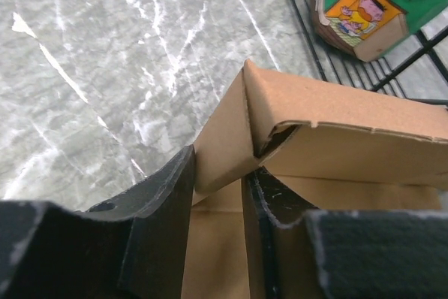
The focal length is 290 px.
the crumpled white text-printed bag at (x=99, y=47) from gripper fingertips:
crumpled white text-printed bag not visible
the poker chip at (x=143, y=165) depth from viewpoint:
not in frame
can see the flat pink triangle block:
no
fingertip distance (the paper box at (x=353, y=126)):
0.080 m
